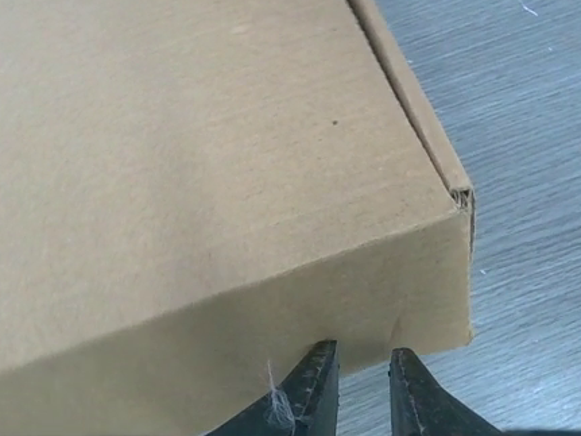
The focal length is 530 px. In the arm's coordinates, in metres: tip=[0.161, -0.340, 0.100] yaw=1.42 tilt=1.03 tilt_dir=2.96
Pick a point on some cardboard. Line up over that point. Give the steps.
Cardboard: pixel (201, 178)
Where the gripper would land: (357, 353)
Gap right in the image ≈ -0.042 m
Gap up in the image ≈ 0.043 m
Image right, in the arm's axes = (cos(yaw), sin(yaw)) = (cos(1.42), sin(1.42)) = (0.150, 0.989)
Image up, in the arm's axes = (-sin(yaw), cos(yaw)) = (-0.989, 0.150)
Move = gap right · image right + gap up · image up = -0.042 · (0.150, 0.989) + 0.043 · (-0.989, 0.150) = (-0.049, -0.035) m
New position = tip + move = (0.161, -0.340) + (-0.049, -0.035) = (0.112, -0.375) m
Distance to move = √((-0.049)² + (-0.035)²) = 0.060 m
Lined up to begin with (within 0.02 m)? 0.060 ≥ 0.02, so no
